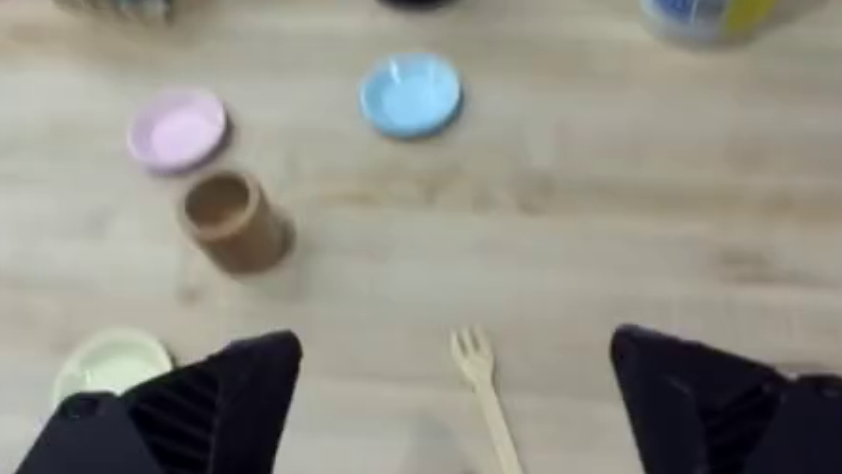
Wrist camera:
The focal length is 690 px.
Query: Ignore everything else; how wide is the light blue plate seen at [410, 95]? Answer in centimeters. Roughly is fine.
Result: approximately 8 centimeters
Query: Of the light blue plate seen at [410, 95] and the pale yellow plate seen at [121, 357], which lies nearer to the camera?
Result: the pale yellow plate
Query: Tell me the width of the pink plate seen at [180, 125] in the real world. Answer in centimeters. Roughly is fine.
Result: approximately 8 centimeters
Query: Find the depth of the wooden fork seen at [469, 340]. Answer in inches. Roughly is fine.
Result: approximately 18 inches
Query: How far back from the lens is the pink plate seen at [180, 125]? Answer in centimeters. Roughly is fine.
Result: approximately 56 centimeters
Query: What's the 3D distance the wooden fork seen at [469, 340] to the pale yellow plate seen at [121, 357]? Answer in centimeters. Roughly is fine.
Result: approximately 24 centimeters
